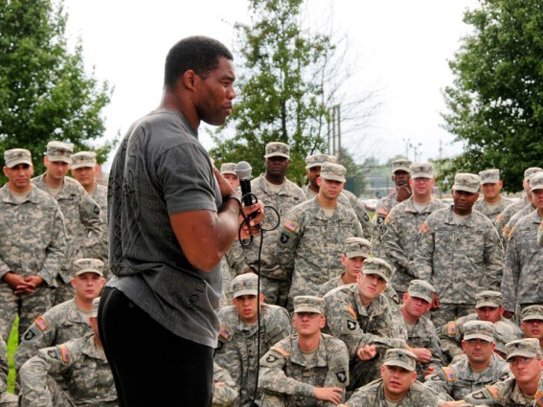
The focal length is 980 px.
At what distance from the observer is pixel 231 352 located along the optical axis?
730 centimetres

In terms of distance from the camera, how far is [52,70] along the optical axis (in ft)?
83.2

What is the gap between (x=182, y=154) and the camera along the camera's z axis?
246cm

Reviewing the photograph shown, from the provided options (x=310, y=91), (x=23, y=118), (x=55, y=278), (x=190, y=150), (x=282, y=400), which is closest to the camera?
(x=190, y=150)

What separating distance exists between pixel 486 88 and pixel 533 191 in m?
15.7

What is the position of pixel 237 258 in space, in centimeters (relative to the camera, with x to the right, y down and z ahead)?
(-30, 48, 857)

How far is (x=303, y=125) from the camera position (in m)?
17.2

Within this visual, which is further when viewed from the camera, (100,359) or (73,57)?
(73,57)

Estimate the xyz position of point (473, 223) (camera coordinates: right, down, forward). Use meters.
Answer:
(1.79, 0.18, 8.65)

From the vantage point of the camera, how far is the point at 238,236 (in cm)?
284

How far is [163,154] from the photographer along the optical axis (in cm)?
246

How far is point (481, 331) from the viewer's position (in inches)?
290

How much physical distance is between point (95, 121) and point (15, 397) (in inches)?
757

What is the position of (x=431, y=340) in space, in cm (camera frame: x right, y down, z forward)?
(129, 111, 792)

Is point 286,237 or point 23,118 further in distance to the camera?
point 23,118

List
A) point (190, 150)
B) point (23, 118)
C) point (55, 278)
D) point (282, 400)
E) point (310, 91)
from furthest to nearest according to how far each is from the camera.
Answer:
point (23, 118) → point (310, 91) → point (55, 278) → point (282, 400) → point (190, 150)

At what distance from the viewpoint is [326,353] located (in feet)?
23.0

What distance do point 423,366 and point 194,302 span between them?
5.55 meters

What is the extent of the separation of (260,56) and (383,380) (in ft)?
36.7

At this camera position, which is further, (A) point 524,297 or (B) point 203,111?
(A) point 524,297

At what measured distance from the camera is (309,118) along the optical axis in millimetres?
17338

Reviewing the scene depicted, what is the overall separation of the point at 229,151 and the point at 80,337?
10.0 meters

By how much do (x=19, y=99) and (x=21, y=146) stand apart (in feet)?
3.94
